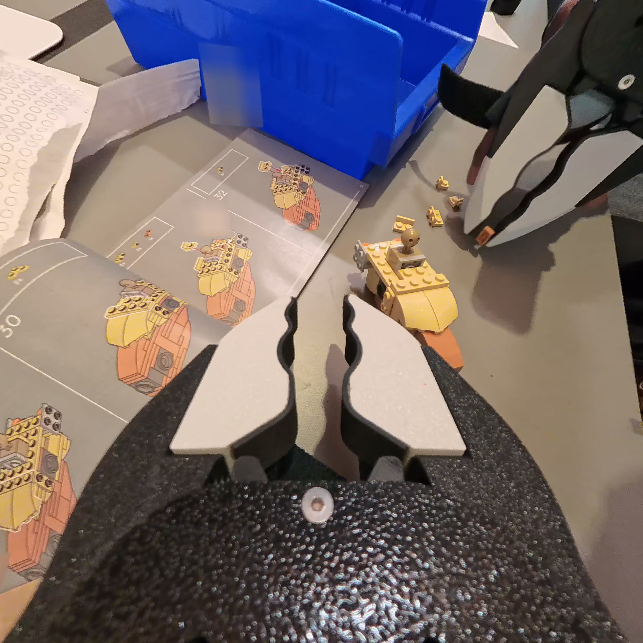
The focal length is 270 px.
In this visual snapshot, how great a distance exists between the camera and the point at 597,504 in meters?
0.161

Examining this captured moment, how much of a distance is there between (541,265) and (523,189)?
0.095 meters

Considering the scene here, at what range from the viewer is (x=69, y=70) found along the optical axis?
0.844 ft

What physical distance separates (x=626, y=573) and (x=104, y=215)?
0.394 m

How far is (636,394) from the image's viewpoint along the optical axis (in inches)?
7.63

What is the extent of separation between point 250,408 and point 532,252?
0.909 ft

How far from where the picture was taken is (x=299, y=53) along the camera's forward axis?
0.600 ft

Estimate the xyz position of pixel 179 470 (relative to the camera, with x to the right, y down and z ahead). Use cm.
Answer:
(-3.1, 3.2, 5.8)

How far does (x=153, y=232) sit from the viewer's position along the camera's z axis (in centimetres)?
19.3

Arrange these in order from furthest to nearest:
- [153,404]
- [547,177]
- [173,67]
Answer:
[173,67] > [547,177] > [153,404]

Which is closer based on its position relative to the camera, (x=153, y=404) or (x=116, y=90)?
(x=153, y=404)

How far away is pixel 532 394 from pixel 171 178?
316 millimetres

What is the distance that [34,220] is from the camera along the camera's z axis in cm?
18.3

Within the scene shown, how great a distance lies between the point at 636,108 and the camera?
14.8cm

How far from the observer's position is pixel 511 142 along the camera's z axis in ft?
0.575

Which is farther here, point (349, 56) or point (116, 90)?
point (116, 90)

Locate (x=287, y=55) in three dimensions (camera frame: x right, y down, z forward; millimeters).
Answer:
(-24, -186, 189)

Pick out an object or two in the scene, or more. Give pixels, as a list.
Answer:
- instruction booklet [215,243]
